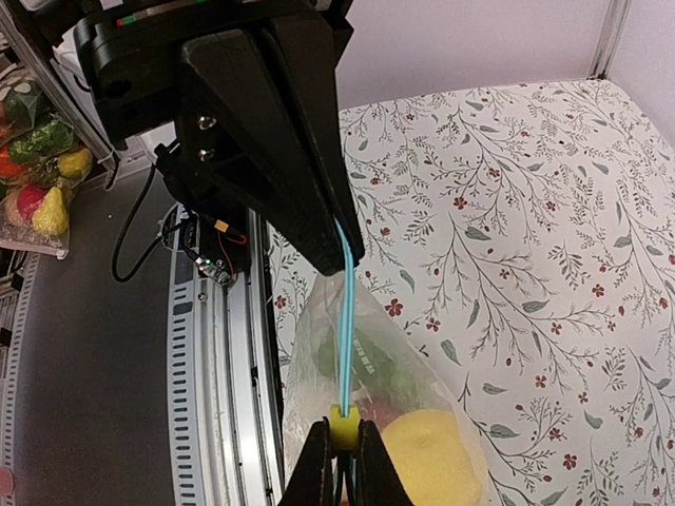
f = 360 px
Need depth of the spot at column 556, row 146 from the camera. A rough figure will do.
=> 46 centimetres
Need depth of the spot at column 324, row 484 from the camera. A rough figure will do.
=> 6 centimetres
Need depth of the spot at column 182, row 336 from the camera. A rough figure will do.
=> 40 centimetres
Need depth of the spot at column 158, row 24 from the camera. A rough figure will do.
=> 8 centimetres
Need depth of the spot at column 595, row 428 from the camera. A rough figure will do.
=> 27 centimetres
